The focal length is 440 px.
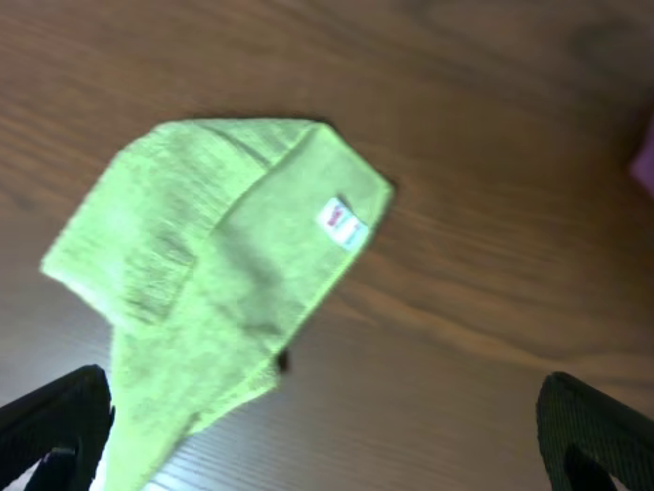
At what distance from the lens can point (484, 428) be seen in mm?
318

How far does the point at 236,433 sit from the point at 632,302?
1.001 feet

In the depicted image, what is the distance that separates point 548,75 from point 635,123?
0.249ft

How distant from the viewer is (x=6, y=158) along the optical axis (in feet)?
1.079

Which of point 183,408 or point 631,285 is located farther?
point 631,285

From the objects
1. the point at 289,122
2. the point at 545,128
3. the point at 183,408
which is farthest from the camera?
the point at 545,128

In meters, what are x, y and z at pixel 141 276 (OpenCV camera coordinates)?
(-0.126, 0.021, 0.298)

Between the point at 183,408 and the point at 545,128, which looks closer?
the point at 183,408

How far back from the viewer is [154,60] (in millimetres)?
338

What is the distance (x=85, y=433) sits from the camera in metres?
0.086

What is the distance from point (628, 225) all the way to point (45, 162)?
0.442 meters

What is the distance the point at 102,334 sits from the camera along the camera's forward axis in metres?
0.318

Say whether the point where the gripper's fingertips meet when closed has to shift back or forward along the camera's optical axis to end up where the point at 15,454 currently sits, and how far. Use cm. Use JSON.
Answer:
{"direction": "back", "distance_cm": 2.8}

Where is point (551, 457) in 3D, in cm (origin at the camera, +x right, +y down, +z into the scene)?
(4.7, 4.4, 9.2)

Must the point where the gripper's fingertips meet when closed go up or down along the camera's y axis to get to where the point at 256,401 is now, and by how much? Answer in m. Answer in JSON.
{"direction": "down", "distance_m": 0.078}

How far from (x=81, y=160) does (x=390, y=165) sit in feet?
0.768

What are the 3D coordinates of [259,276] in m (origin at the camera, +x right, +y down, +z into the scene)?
(-0.048, 0.022, 0.312)

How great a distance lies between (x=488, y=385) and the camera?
0.320 meters

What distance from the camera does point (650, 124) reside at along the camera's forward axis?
0.340m

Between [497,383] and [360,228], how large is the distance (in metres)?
0.150

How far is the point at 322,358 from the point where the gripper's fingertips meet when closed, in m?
0.230

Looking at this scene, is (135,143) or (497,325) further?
(497,325)

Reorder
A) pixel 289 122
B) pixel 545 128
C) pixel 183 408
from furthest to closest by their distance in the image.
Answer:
pixel 545 128
pixel 289 122
pixel 183 408

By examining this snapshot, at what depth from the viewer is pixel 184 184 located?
0.297 m

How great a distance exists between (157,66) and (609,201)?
0.360m

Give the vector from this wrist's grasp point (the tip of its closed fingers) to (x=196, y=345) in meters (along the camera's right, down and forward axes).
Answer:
(-0.085, 0.033, 0.200)

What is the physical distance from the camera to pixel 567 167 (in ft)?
1.101
